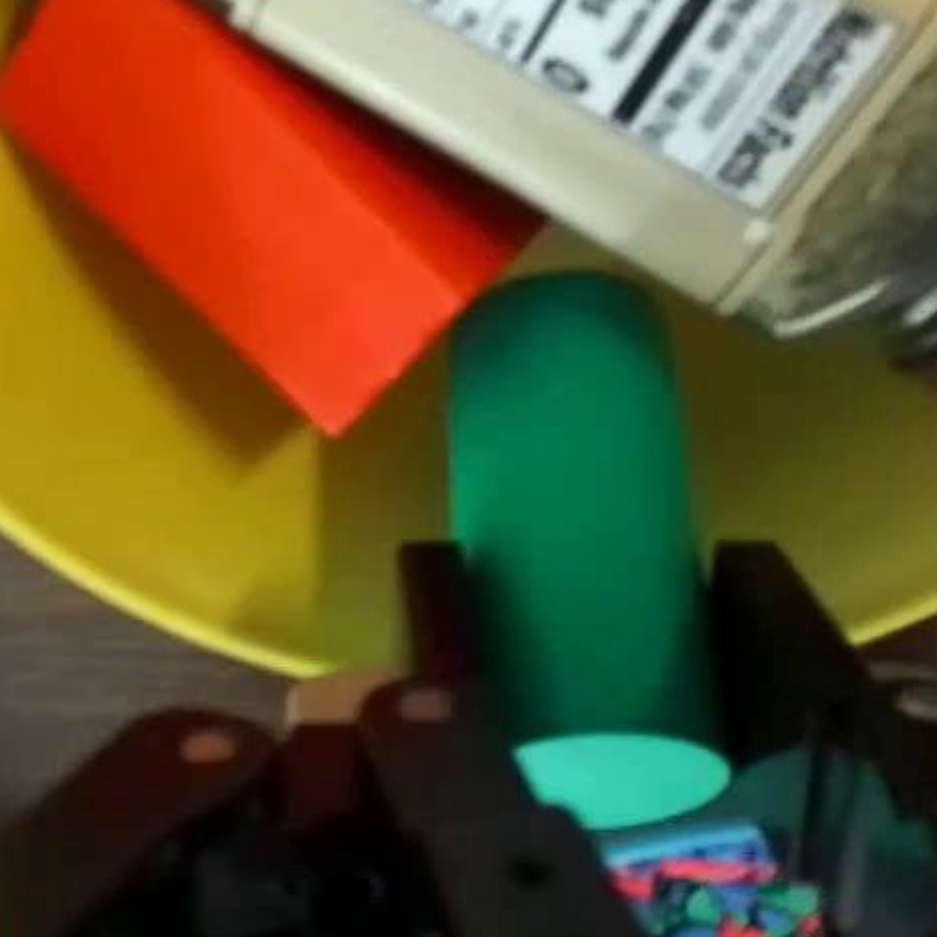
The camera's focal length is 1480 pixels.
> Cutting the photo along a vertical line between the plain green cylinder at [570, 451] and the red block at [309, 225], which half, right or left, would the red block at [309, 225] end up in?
left
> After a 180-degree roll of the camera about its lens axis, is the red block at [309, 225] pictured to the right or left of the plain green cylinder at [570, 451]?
right
